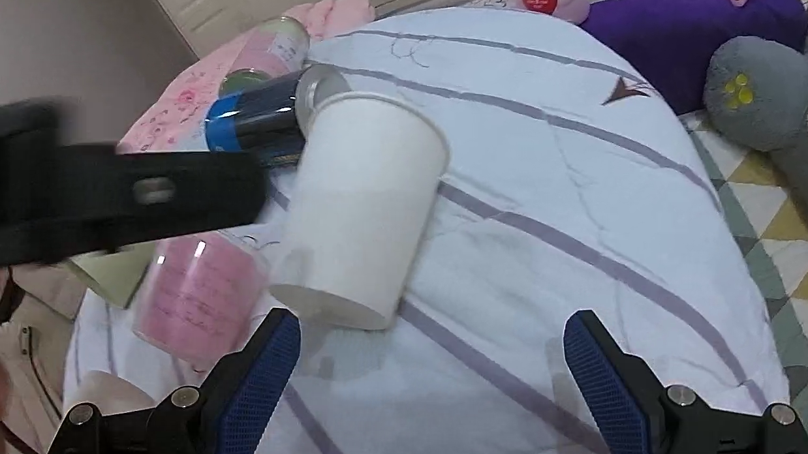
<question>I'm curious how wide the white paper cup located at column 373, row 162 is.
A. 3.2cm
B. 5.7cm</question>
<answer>B</answer>
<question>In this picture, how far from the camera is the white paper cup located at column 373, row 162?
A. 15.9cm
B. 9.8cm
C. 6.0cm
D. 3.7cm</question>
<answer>A</answer>
